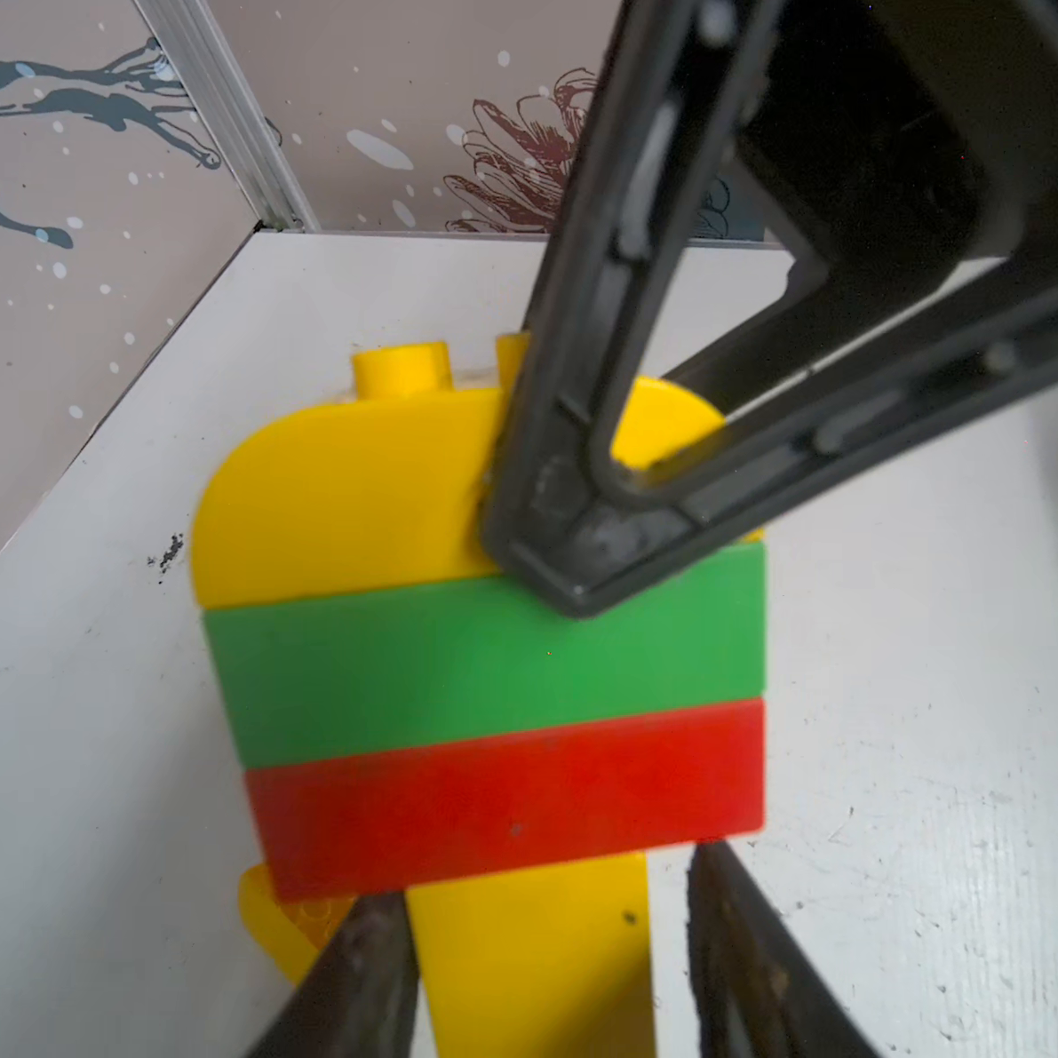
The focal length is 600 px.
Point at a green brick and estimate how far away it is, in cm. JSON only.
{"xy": [425, 664], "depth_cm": 6.6}
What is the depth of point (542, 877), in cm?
7.7
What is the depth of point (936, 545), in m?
0.33
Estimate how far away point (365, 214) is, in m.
0.64
